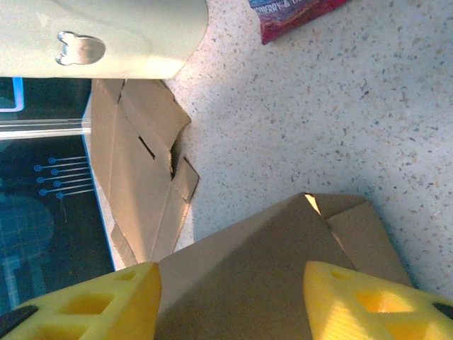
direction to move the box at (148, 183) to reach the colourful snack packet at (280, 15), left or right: right
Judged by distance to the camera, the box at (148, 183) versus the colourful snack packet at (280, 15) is farther.
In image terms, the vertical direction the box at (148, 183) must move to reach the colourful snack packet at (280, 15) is up.
